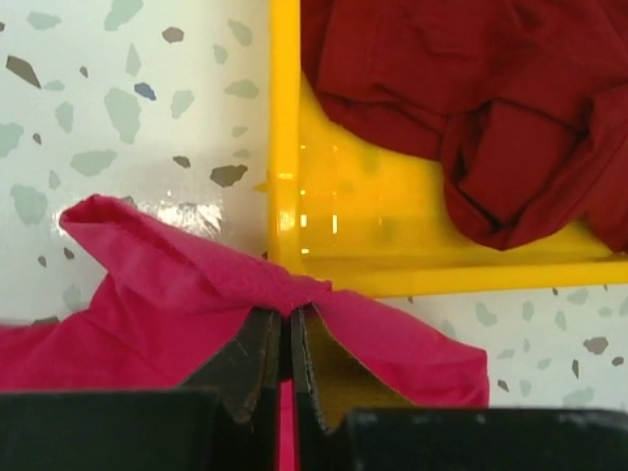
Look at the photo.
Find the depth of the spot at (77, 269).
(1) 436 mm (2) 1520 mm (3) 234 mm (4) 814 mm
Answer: 3
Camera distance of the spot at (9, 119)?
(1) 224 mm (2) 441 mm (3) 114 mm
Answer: 1
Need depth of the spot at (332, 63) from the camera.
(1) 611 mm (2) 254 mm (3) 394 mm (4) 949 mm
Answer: 2
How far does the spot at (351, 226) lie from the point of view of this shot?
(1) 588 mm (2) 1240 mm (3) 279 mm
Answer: 3
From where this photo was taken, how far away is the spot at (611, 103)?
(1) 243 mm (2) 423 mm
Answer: 1
